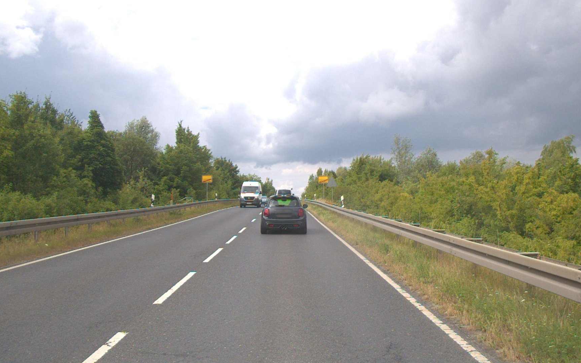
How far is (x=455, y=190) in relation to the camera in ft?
55.9

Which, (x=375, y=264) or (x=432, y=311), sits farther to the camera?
(x=375, y=264)

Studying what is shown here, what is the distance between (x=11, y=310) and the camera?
6.94m

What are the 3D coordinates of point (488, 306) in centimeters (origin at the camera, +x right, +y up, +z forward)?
(234, -141, 637)

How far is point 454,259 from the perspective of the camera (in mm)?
10063

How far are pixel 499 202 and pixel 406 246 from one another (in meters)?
2.82

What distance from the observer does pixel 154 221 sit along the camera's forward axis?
25387mm

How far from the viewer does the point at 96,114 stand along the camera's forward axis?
103 ft

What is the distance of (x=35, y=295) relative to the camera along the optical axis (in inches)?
316

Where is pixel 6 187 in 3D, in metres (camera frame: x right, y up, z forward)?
(-10.10, -0.21, 19.46)

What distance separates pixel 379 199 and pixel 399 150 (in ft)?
92.4

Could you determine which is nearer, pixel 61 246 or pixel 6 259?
pixel 6 259

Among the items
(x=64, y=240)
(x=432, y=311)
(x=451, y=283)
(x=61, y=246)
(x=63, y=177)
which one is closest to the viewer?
(x=432, y=311)

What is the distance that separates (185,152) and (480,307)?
5325cm

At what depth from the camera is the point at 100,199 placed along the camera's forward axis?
28.8m

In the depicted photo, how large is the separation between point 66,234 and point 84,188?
12.1 m

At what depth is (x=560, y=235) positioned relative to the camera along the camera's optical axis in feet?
36.1

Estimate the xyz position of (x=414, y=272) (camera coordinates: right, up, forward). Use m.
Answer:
(2.18, -1.54, 9.53)

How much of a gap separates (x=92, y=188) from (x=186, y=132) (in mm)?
35092

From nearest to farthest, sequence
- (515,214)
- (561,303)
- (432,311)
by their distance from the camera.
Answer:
(561,303) → (432,311) → (515,214)

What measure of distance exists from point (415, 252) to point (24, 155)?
16432 mm

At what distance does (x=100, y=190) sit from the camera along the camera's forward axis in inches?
1135

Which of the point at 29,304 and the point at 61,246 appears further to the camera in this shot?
the point at 61,246
